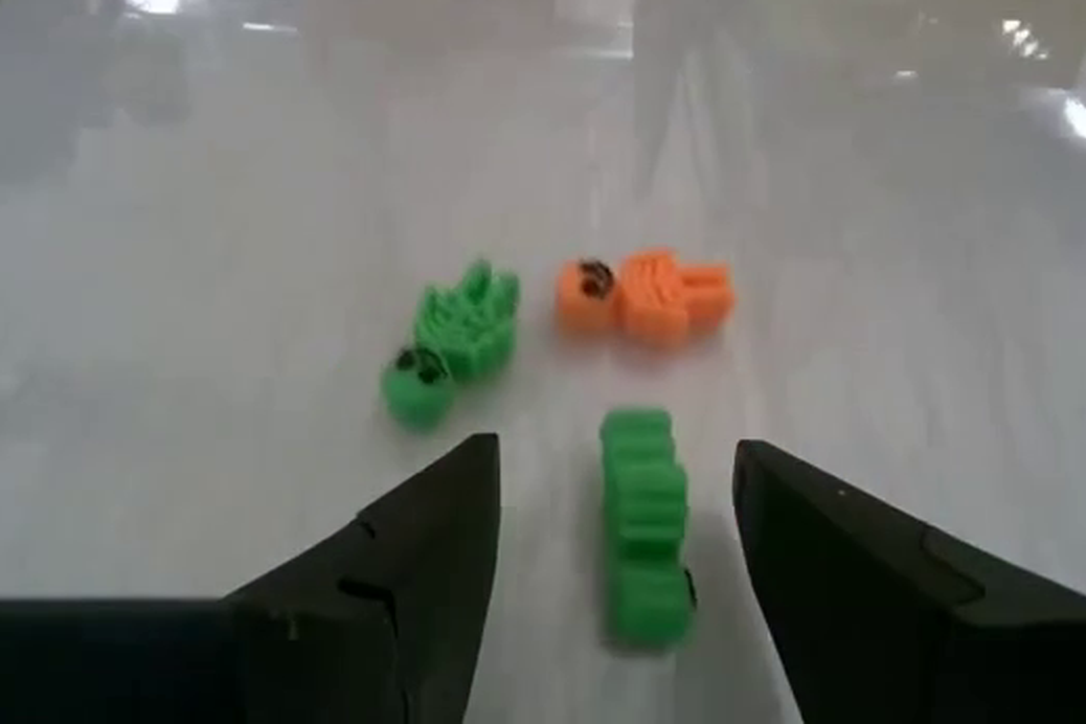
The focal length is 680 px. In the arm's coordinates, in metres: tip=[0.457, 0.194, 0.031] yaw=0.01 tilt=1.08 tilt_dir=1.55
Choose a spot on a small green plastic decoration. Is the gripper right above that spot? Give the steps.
Small green plastic decoration: pixel (649, 589)
Spot straight below the gripper: (617, 471)
Error right in the image ≈ 0.004 m
Error up in the image ≈ -0.018 m
Image right, in the arm's axes = (cos(yaw), sin(yaw)) = (cos(0.01), sin(0.01)) = (1.000, 0.010)
Image up, in the arm's axes = (-sin(yaw), cos(yaw)) = (-0.010, 1.000)
Move = error right · image right + error up · image up = 0.004 · (1.000, 0.010) + (-0.018) · (-0.010, 1.000) = (0.004, -0.018) m
New position = tip + move = (0.457, 0.194) + (0.004, -0.018) = (0.461, 0.176) m
Length of the move = √(0.004² + (-0.018)²) = 0.018 m
Lined up (within 0.02 m)? 0.018 < 0.02, so yes
